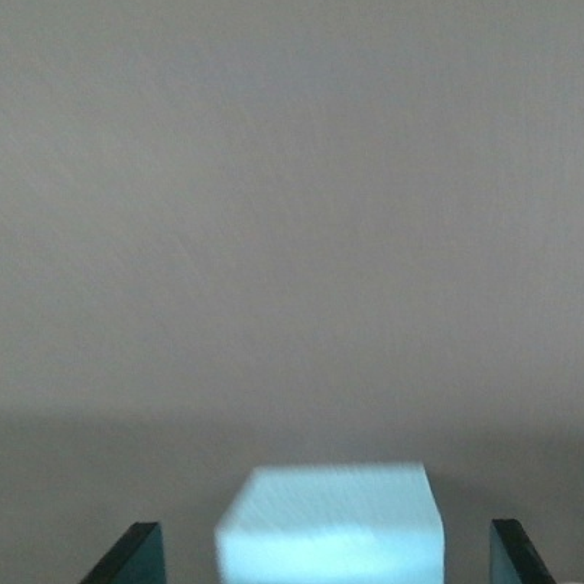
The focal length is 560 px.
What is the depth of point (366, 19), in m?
0.188
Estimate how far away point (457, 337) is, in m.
0.195
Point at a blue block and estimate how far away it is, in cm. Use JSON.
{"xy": [333, 571], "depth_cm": 15.9}
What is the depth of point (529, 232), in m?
0.192
